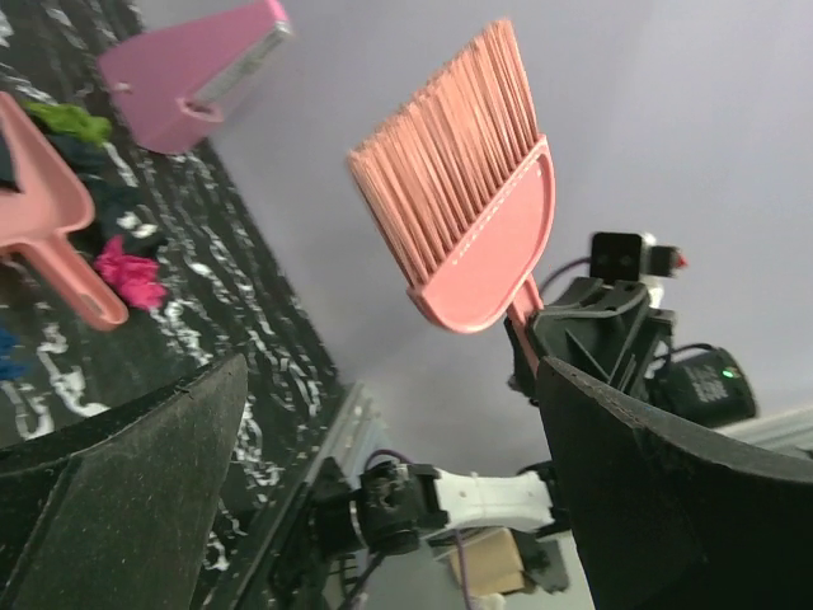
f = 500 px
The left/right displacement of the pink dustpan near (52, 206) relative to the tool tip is 10.7 inches left.
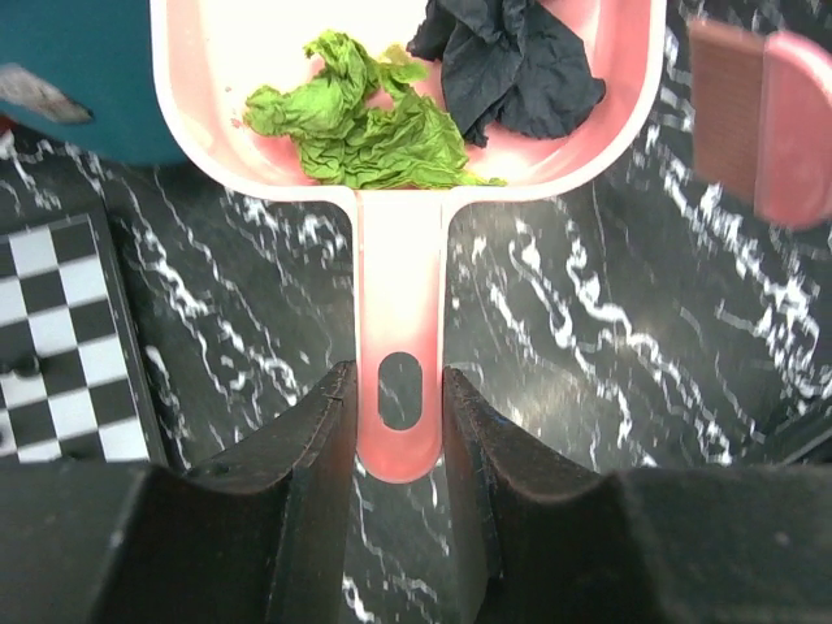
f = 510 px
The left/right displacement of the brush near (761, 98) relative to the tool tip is 8.0 inches right.
